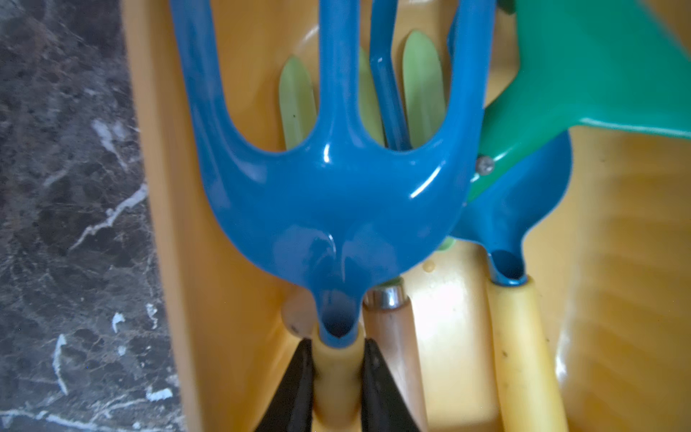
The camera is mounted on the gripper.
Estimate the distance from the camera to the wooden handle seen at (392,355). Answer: 0.109m.
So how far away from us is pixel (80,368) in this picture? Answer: 0.154m.
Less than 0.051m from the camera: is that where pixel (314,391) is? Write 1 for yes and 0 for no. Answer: 0
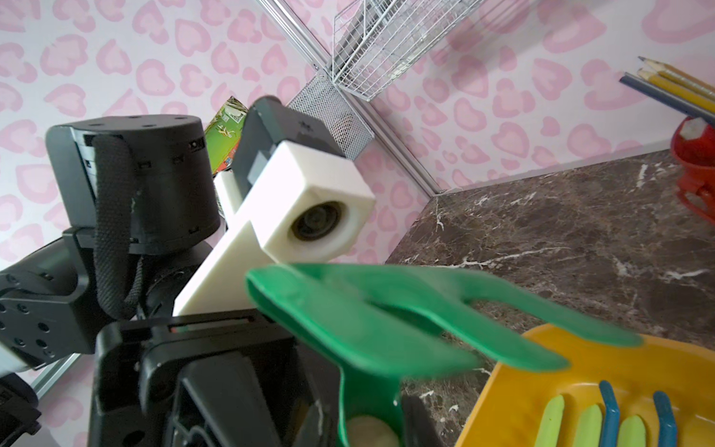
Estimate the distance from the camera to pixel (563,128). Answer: 0.526m.
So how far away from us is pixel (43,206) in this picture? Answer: 0.568m.
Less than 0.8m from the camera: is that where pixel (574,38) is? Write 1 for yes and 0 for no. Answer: 1
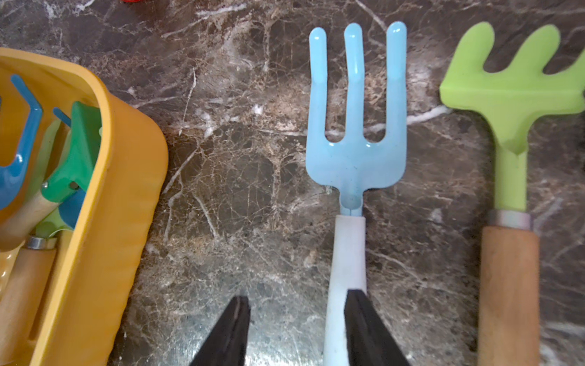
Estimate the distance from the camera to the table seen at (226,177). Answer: 0.190m.
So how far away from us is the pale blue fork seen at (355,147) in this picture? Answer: 0.162m.
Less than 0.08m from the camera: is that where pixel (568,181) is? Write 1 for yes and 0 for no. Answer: 0
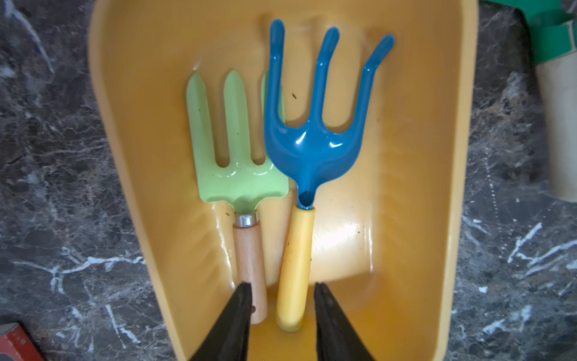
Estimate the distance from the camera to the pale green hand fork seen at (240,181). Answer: 0.160m.
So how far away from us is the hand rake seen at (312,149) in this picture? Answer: 0.144m.
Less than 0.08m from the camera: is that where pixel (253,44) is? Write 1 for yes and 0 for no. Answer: 0
